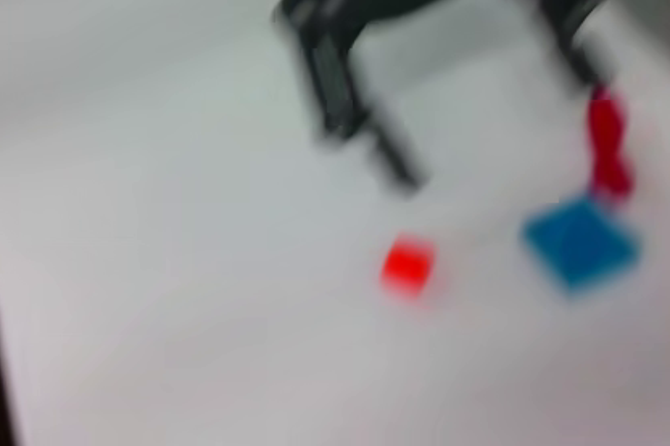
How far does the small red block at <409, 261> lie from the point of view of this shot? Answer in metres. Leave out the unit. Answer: 0.386
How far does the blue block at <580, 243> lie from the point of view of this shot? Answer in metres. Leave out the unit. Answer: 0.373
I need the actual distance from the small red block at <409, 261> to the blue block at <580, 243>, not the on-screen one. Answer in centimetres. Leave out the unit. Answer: 6.5
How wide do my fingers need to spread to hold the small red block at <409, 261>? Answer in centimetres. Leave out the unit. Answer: 1.9
